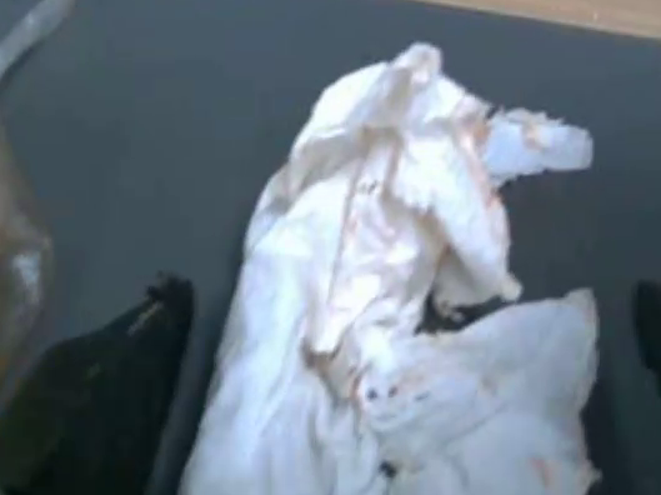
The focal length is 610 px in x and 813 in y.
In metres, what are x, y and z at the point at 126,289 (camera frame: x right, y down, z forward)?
(-0.042, 0.007, 0.128)

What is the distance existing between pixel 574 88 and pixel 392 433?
122 millimetres

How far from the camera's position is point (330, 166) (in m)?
0.11

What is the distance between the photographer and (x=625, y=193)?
0.16 meters

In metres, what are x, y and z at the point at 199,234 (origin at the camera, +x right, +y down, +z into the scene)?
(-0.029, -0.002, 0.137)

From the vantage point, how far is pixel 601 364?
0.13 metres

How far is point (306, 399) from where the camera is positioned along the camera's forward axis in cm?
10.1

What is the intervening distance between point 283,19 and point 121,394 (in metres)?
0.10

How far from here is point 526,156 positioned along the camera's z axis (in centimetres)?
16.0

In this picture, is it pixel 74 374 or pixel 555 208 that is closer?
pixel 74 374

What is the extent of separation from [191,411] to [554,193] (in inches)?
3.99

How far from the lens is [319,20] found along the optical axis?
17.8 centimetres

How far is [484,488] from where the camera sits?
9.7 centimetres

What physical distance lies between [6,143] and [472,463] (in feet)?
0.37

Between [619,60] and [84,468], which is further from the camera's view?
[619,60]

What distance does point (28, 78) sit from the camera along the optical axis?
156 millimetres

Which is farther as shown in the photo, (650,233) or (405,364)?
(650,233)

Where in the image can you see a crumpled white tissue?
(400, 384)
